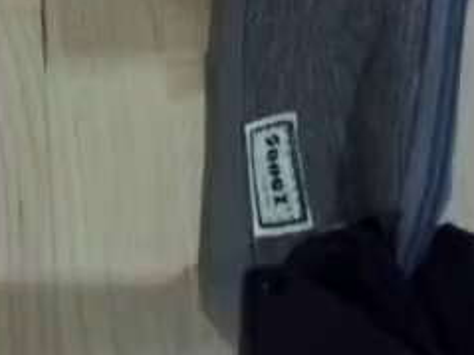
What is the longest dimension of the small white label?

0.037 m

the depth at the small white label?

0.226 m

